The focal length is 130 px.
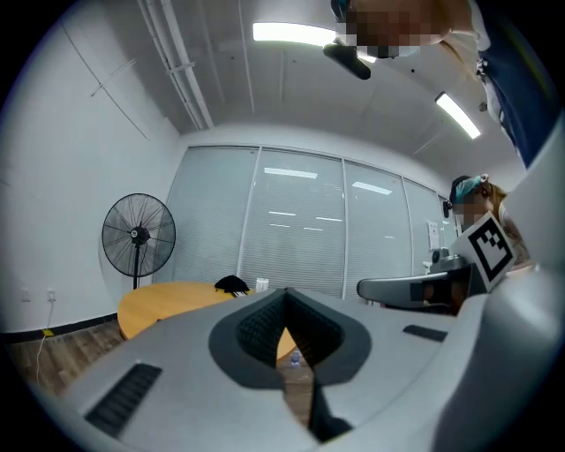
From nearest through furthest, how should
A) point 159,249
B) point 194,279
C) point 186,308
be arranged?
point 186,308, point 159,249, point 194,279

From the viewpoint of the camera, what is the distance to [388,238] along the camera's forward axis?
1443mm

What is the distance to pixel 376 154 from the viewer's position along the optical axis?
1.729 m

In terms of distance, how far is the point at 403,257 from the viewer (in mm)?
1408

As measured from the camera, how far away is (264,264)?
127.1cm

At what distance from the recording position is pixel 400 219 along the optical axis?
152.3 cm

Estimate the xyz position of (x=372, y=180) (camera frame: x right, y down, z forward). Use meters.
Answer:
(1.246, -0.631, 1.611)

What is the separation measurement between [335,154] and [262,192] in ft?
3.656

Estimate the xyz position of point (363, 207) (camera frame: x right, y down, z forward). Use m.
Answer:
(0.996, -0.230, 1.501)

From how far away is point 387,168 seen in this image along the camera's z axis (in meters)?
1.695

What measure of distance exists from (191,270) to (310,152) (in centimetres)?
197.8

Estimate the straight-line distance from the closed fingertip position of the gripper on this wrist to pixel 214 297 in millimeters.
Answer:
881

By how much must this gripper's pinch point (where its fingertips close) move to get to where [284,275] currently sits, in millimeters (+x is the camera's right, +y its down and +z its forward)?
(9, 442, 1150)

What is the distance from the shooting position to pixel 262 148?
62.01 inches

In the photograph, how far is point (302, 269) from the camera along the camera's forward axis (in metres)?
1.287

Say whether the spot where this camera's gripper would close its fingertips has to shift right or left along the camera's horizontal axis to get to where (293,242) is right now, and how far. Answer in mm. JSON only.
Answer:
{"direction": "right", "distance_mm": 99}

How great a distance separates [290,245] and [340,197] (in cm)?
84.0

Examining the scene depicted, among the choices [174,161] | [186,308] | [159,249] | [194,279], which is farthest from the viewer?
[174,161]

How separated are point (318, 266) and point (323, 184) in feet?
3.120

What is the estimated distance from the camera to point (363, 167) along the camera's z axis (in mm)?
1648

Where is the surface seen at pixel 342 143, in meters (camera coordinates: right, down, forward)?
(0.891, -1.223, 1.701)

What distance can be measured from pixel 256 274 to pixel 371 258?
1.299 meters

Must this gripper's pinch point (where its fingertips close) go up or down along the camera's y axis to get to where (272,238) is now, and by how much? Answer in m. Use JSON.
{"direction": "down", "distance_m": 0.081}

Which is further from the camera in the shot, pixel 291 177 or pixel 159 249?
pixel 291 177

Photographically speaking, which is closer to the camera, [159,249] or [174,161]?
[159,249]

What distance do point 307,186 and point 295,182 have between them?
15.2cm
